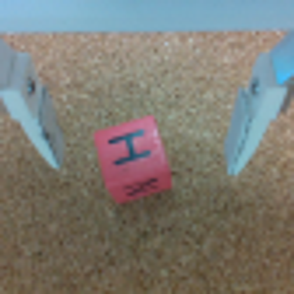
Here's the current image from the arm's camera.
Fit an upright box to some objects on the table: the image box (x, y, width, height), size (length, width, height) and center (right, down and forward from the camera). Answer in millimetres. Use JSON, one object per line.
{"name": "red cube", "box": [94, 116, 78, 87], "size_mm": [34, 30, 49], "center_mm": [-6, 11, 208]}

